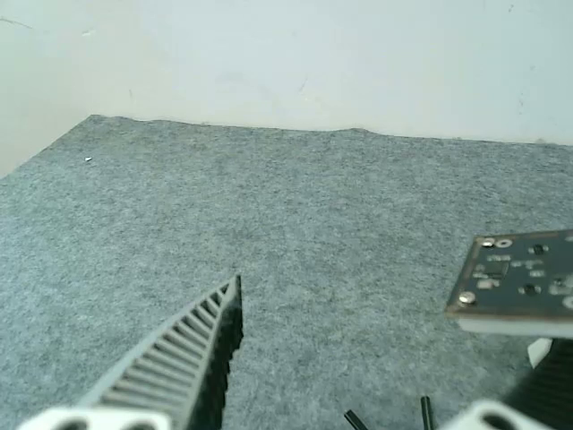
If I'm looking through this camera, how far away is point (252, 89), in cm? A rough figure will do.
52
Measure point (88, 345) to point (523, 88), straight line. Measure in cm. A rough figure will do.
48
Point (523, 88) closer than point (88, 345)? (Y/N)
N
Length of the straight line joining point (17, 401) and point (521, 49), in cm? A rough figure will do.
53
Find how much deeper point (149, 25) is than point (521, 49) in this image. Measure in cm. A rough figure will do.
9
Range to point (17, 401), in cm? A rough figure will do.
27
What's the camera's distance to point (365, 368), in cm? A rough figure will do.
27
